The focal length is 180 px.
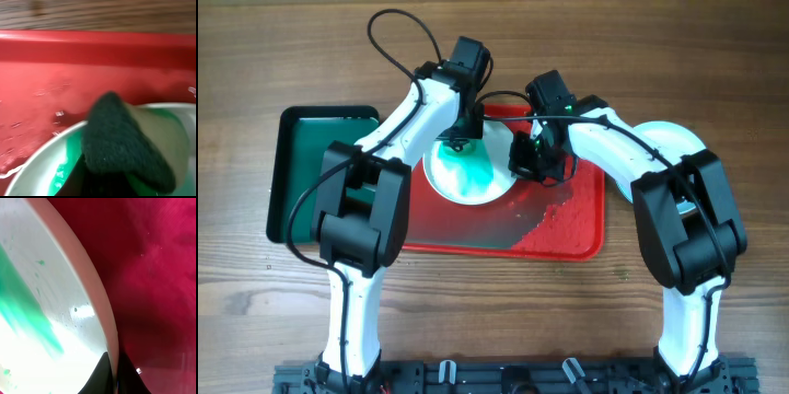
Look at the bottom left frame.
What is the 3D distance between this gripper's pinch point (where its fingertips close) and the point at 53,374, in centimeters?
6.3

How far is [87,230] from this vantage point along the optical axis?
2.86 inches

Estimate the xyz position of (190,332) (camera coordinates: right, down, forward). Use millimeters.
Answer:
(38, 15, 69)

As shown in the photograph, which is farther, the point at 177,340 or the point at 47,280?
the point at 47,280

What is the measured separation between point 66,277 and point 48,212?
0.029m

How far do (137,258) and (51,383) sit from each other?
0.395ft

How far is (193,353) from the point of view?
0.073 metres

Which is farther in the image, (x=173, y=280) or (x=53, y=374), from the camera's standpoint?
(x=53, y=374)

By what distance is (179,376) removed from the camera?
83 millimetres

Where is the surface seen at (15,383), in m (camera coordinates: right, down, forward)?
(-0.072, 0.076, 0.161)

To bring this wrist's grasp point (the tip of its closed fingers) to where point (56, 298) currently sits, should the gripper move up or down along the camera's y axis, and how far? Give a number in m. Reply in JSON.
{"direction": "up", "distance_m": 0.033}

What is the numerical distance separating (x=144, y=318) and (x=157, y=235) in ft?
0.118

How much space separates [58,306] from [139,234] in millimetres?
59

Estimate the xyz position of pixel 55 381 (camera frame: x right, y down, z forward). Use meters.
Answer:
(-0.031, 0.064, 0.136)

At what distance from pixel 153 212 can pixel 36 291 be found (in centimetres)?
7.5

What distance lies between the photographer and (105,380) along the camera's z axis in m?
0.064

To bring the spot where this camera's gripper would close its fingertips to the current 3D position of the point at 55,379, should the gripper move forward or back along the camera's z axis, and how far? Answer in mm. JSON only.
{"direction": "forward", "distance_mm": 41}

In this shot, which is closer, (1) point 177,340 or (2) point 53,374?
(1) point 177,340

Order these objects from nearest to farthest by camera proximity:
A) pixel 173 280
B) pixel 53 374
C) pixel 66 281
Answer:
1. pixel 173 280
2. pixel 66 281
3. pixel 53 374

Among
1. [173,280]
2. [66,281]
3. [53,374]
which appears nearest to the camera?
[173,280]

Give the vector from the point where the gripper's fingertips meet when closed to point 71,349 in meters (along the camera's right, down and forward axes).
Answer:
(-0.025, -0.001, 0.018)

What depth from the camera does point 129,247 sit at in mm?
66

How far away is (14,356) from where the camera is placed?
0.498 feet

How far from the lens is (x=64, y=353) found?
119 mm

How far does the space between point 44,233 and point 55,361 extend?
0.089 m

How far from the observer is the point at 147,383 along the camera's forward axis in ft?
0.319

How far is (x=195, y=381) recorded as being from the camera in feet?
0.261
